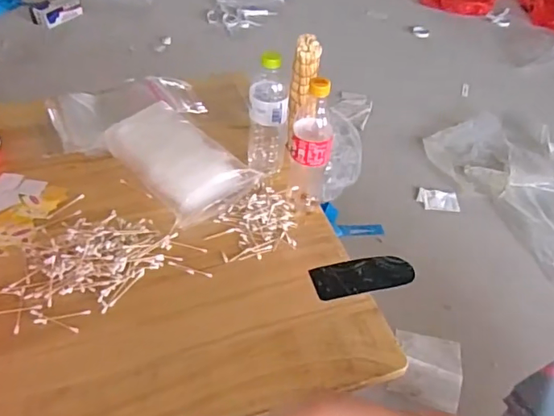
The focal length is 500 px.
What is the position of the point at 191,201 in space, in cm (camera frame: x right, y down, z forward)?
(-13.7, -1.1, 80.8)

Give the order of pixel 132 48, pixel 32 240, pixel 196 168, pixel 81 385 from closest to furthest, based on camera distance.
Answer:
pixel 81 385, pixel 32 240, pixel 196 168, pixel 132 48

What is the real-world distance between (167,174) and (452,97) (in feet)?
4.67

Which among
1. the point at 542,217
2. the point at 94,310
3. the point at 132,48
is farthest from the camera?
the point at 132,48

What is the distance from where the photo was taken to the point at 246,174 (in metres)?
0.87

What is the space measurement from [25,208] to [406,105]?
147.9cm

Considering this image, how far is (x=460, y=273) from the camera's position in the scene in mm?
1376

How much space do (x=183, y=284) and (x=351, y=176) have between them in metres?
0.99

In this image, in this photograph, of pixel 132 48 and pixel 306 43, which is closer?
pixel 306 43

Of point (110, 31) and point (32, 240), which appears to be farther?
point (110, 31)

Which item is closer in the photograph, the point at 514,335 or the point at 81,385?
the point at 81,385

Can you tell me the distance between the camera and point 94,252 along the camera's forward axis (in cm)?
73.2

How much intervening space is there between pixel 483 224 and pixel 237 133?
89.5cm

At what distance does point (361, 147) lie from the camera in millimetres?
1720

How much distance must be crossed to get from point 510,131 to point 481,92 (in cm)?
26.1

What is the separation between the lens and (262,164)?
89.2 centimetres

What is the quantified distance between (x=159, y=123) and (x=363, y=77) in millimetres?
1321

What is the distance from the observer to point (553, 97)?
1.86 meters

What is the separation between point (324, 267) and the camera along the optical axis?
76.9cm

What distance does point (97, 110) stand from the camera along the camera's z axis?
3.140 ft

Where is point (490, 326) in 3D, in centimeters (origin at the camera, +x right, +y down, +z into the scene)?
(53.4, 29.6, 125.8)

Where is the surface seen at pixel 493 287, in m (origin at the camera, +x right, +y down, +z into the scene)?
(0.569, 0.209, 1.327)

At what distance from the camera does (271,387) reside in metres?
0.62
